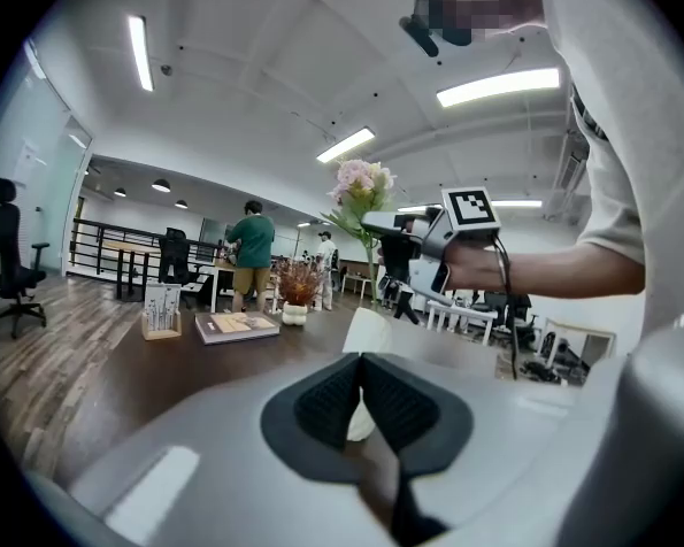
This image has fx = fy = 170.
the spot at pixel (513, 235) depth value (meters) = 3.14
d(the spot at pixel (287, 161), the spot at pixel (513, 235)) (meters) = 5.75
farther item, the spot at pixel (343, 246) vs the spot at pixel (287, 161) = spot at pixel (343, 246)
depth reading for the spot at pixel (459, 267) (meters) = 0.19
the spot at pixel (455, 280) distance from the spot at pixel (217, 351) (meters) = 0.52
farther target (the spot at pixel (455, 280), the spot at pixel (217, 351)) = spot at pixel (217, 351)
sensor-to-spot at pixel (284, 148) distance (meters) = 3.26
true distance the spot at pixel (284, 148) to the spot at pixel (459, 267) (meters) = 4.37
